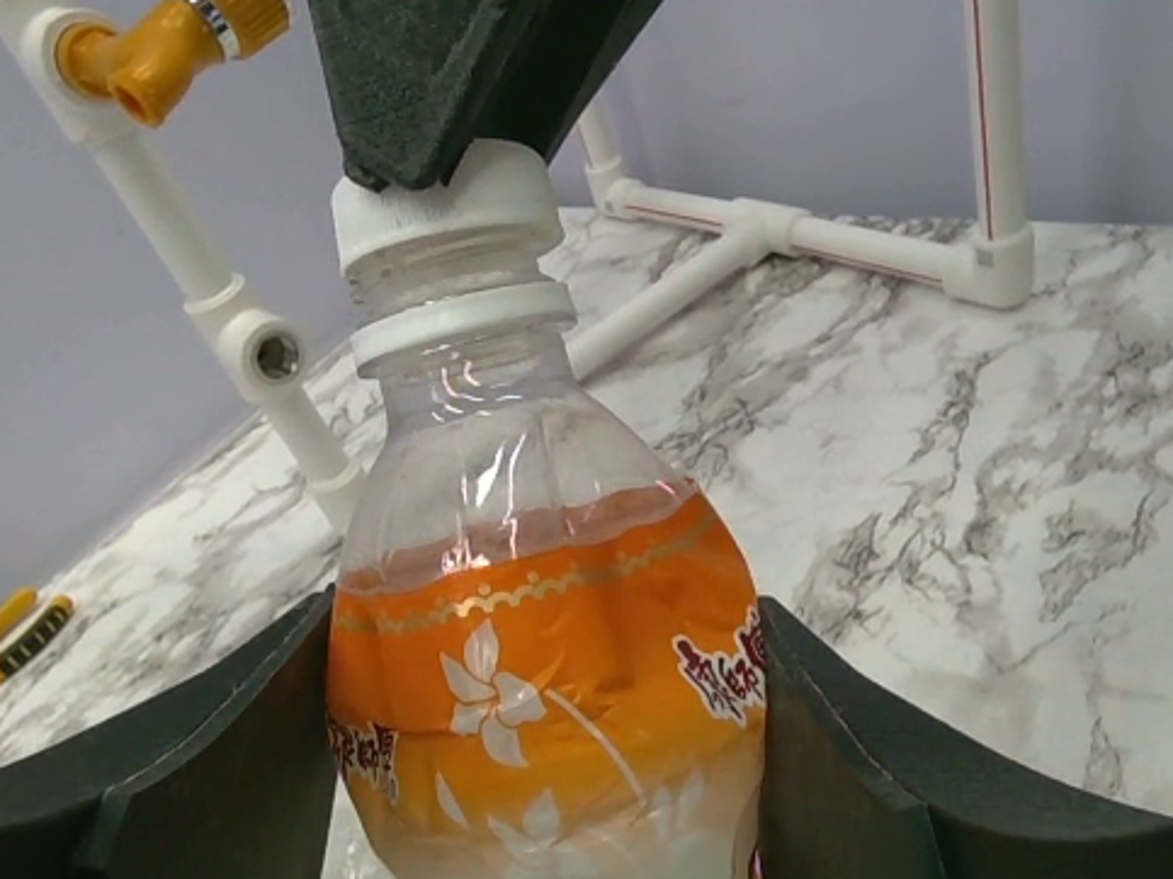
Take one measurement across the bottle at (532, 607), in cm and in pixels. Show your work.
Physical size ≈ 5.3 cm
Opposite edges: (336, 612), (754, 602)
Size in the image = √((754 - 336)² + (612 - 602)²) = 418 px
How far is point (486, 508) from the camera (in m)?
0.11
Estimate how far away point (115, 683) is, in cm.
55.7
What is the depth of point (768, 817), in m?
0.12
